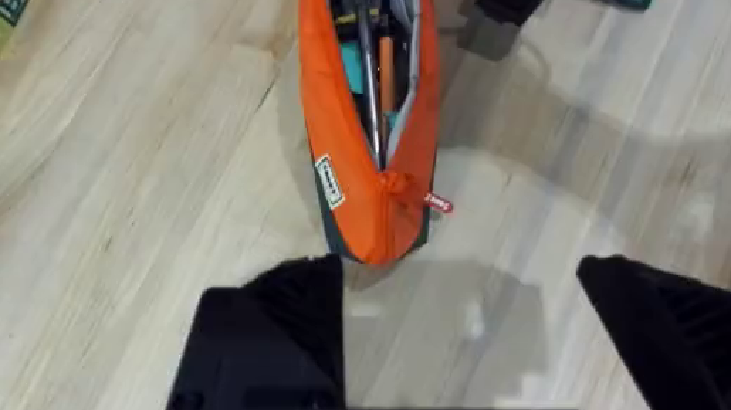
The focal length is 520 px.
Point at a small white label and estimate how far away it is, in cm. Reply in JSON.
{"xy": [335, 196], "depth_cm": 36.5}
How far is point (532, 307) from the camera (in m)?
0.398
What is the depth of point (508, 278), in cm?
40.2
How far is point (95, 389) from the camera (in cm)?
39.6
